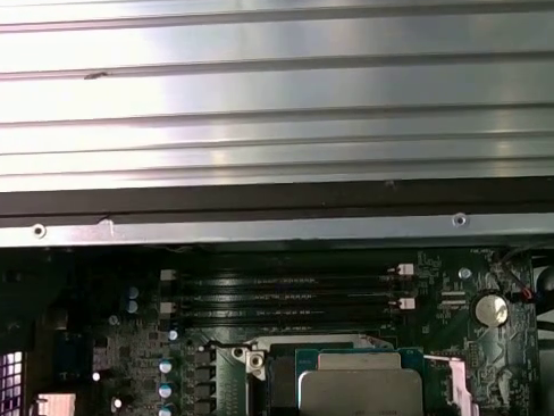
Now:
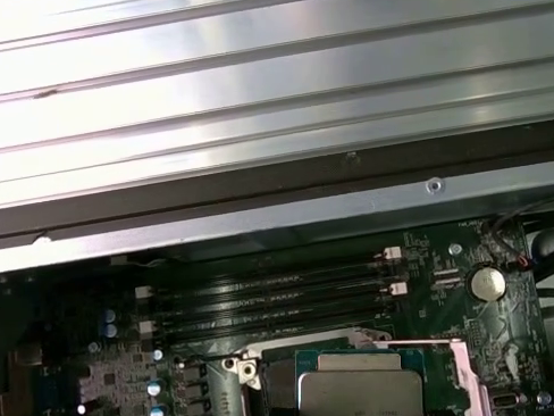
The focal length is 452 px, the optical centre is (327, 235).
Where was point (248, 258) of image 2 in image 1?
[268, 256]
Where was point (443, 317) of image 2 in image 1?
[445, 336]
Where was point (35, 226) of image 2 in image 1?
[99, 209]
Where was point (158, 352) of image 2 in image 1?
[173, 333]
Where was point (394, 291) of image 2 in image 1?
[402, 305]
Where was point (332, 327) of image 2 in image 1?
[339, 331]
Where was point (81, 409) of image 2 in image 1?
[95, 376]
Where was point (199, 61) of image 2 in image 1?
[245, 64]
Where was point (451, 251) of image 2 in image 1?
[460, 275]
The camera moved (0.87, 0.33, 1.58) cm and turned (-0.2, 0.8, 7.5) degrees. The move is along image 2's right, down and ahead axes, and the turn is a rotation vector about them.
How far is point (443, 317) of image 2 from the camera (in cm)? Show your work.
Same point in image 1: (445, 336)
Lens distortion: small
Corrected for the turn = (445, 336) rotated by (0.2, -0.8, -7.5) degrees = (450, 318)
Shift in x = 450 - 443 = 7 px, too small to triangulate
Depth by eye ~ 27.0 cm
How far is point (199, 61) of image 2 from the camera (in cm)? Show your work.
Same point in image 1: (245, 64)
Lens distortion: small
Corrected for the turn = (245, 64) rotated by (0.2, -0.8, -7.5) degrees = (217, 74)
Shift in x = 217 - 199 = 18 px
Pixels from centre = 217 - 327 = -110 px
Depth = (focal length * move right - pixels from centre * move ahead) / shift = (452 * 0.87 - (-110) * 1.58) / 18 = (393.24 - (-173.8)) / 18 = 567.04 / 18 = 31.5 cm
